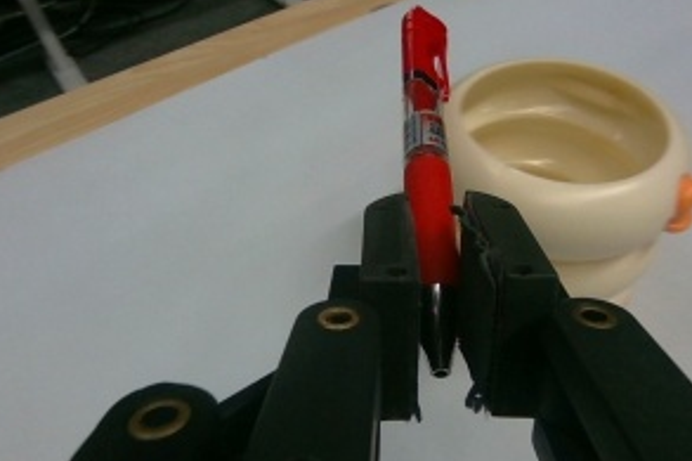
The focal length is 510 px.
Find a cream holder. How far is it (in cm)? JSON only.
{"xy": [570, 143], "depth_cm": 24.8}
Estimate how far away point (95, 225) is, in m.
0.299
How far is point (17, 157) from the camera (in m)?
0.368
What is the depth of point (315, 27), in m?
0.486
